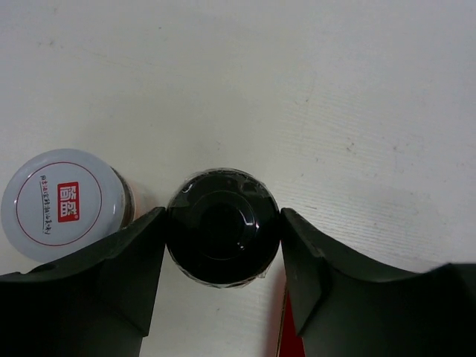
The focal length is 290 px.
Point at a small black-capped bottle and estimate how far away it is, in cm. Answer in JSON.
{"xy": [224, 249], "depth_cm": 13.0}
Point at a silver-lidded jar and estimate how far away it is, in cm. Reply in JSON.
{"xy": [63, 201], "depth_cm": 15.2}
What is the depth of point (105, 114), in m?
0.26
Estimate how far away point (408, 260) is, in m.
0.25
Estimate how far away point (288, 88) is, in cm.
27.4
